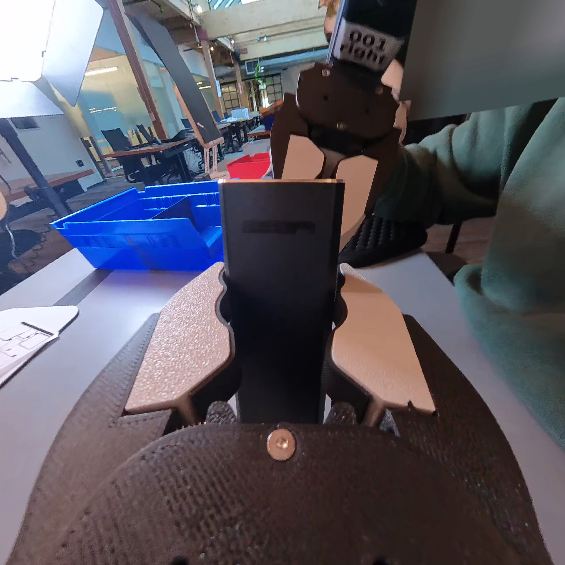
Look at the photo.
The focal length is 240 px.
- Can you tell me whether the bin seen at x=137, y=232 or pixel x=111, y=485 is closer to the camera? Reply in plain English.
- Between the bin seen at x=137, y=232 and pixel x=111, y=485, the one closer to the camera is pixel x=111, y=485.
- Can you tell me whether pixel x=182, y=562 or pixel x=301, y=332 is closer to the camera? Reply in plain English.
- Between pixel x=182, y=562 and pixel x=301, y=332, the one closer to the camera is pixel x=182, y=562.
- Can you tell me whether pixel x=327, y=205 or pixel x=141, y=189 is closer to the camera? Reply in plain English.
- Between pixel x=327, y=205 and pixel x=141, y=189, the one closer to the camera is pixel x=327, y=205.
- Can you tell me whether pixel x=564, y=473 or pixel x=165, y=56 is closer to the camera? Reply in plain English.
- Between pixel x=564, y=473 and pixel x=165, y=56, the one closer to the camera is pixel x=564, y=473.
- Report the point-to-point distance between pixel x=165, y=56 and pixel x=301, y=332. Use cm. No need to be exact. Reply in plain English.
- Measured point to point, pixel x=165, y=56 and pixel x=301, y=332 are 128 centimetres apart.
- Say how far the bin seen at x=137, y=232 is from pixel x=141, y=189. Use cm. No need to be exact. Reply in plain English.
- The actual distance between the bin seen at x=137, y=232 and pixel x=141, y=189 is close to 492 centimetres.
